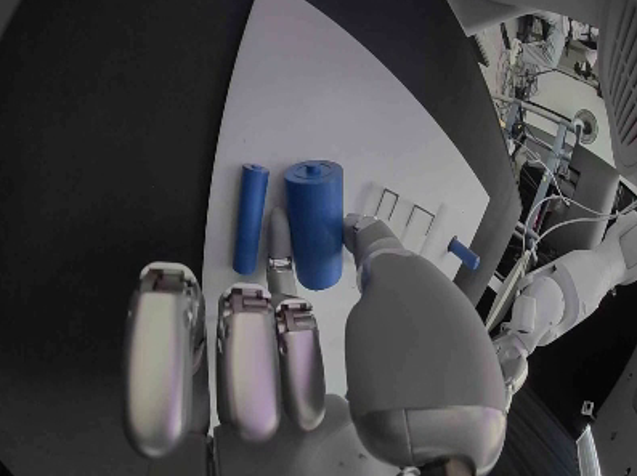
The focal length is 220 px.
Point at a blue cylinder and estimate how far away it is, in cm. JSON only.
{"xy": [313, 188], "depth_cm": 10.9}
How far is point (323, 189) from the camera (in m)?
0.110
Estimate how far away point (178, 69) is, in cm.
7.2
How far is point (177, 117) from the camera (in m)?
0.082
